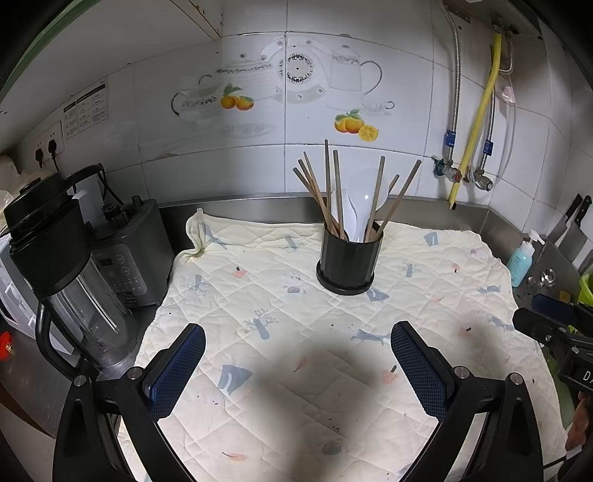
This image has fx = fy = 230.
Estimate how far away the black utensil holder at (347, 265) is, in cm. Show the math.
Physical size ~ 9.6 cm
Edge pixels: (320, 255), (374, 266)
Apparent size = sqrt((374 - 320)**2 + (266 - 255)**2) = 55 px
Depth = focal length * physical size / apparent size = 230 * 9.6 / 55 = 40.1 cm
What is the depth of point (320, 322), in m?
0.35
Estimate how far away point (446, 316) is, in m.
0.35
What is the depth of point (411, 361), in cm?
8.5
